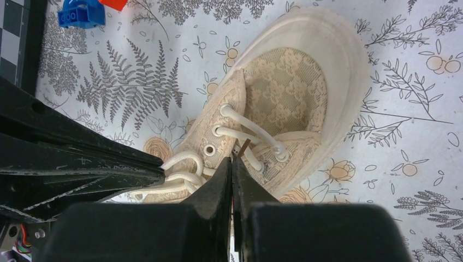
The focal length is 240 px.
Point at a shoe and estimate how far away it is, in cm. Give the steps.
Location: (283, 103)
Edge pixels: (216, 89), (316, 169)
Apparent size = √((316 - 216)² + (169 - 89)²) = 128 px
True size ≈ 9.0 cm
Depth = focal length × true size / apparent size = 240 × 9.0 / 128 = 16.9 cm
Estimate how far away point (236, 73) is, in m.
0.165
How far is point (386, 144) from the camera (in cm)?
17.8
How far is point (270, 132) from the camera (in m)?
0.177
